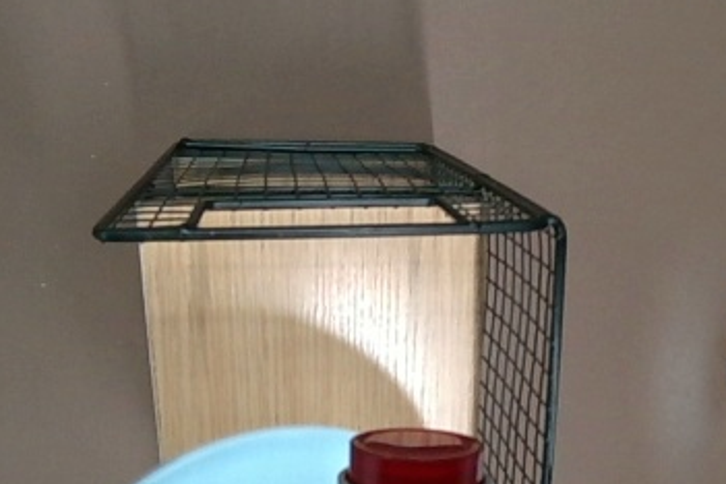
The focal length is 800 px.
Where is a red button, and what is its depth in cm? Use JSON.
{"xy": [394, 462], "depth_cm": 13.4}
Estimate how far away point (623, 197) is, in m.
0.548
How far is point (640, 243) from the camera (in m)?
0.562
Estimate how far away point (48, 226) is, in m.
0.475
